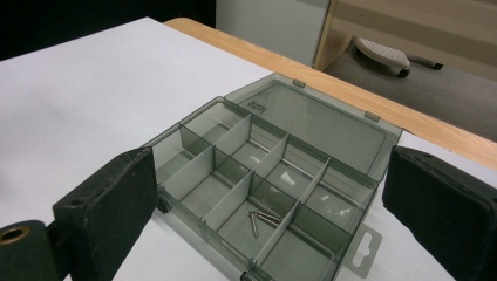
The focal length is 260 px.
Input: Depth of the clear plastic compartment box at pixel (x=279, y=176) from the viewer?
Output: 10.9 in
